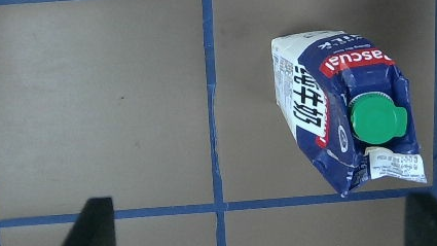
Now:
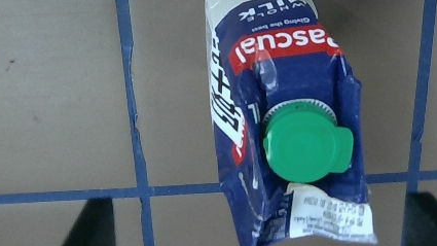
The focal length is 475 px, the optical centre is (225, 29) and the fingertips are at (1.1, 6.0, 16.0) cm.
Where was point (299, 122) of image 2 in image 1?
[372, 104]
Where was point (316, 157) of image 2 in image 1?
[384, 126]
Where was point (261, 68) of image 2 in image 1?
[344, 74]
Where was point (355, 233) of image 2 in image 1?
[413, 174]
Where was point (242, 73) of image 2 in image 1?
[333, 77]
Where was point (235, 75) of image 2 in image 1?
[328, 78]
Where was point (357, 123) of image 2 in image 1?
[408, 104]
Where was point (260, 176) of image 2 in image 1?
[351, 139]
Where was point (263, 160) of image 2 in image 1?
[351, 129]
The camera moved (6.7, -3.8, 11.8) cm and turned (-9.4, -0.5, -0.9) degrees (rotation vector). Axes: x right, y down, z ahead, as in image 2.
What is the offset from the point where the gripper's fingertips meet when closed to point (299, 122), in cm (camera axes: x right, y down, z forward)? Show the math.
Match in image 1: (372, 104)
Lens distortion: small
With the camera's turn undone = (372, 104) rotated by (9.4, 0.5, 0.9) degrees = (374, 28)
Shift in y = 28 − 122 = -94 px
Pixels from centre = 28 − 29 = -1 px
Depth = (focal length × move down − pixels from centre × move ahead) / shift = (475 × (-3.8) − (-1) × 11.8) / (-94) = (-1805 − (-11.8)) / (-94) = -1793.2 / (-94) = 19.1 cm
Right of the camera = (x − centre x) × depth / focal length = (299 − 225) × 19.1 / 475 = 3.0 cm
Down from the camera = (y − centre y) × depth / focal length = (122 − 29) × 19.1 / 475 = 3.7 cm
Offset = (right, down, depth) − fingertips = (3.0, 3.7, 19.1) − (1.1, 6.0, 16.0) = (1.9, -2.3, 3.1) cm
Would closing now pinch that exact spot? no
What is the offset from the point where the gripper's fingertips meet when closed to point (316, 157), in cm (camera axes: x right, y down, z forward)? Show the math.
Match in image 1: (384, 126)
Lens distortion: small
With the camera's turn undone = (384, 126) rotated by (9.4, 0.5, 0.9) degrees = (384, 49)
Shift in y = 49 − 157 = -108 px
Pixels from centre = 49 − 29 = 20 px
Depth = (focal length × move down − pixels from centre × move ahead) / shift = (475 × (-3.8) − 20 × 11.8) / (-108) = (-1805 − 236) / (-108) = -2041 / (-108) = 18.9 cm
Right of the camera = (x − centre x) × depth / focal length = (316 − 225) × 18.9 / 475 = 3.6 cm
Down from the camera = (y − centre y) × depth / focal length = (157 − 29) × 18.9 / 475 = 5.1 cm
Offset = (right, down, depth) − fingertips = (3.6, 5.1, 18.9) − (1.1, 6.0, 16.0) = (2.5, -0.9, 2.9) cm
Would closing now pinch that exact spot? no
